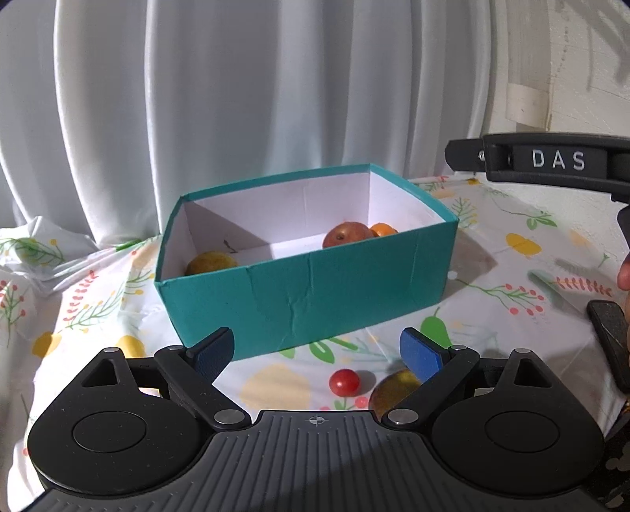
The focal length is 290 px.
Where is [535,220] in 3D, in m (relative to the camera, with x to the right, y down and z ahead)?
(0.455, -0.081, 0.481)

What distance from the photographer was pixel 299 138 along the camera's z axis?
49.3cm

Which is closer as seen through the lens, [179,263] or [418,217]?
[179,263]

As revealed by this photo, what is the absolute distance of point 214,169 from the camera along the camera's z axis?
1.536 feet

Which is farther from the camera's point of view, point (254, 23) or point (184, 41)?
point (254, 23)

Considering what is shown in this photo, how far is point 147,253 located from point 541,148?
51.8cm

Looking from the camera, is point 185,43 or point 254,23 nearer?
point 185,43

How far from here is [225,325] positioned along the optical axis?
0.242 metres

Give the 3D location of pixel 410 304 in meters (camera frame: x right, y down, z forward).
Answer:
(0.102, 0.048, 0.306)

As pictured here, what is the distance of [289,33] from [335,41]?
8.5 cm

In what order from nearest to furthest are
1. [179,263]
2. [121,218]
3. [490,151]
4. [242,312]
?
[490,151], [242,312], [179,263], [121,218]

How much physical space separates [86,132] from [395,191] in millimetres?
484

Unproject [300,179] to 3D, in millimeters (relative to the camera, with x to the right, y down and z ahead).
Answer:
(-22, -116, 410)

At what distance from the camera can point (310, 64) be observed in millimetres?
413

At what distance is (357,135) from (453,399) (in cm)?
53.4

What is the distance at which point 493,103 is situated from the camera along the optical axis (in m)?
0.539

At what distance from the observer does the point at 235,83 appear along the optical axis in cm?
40.0

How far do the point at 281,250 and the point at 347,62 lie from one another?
356mm

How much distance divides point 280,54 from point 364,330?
0.440 metres

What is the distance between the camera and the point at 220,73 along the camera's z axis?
378 millimetres

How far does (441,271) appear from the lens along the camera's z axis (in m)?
0.294

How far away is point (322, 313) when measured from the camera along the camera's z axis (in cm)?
27.0

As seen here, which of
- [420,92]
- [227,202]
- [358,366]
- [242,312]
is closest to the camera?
[242,312]
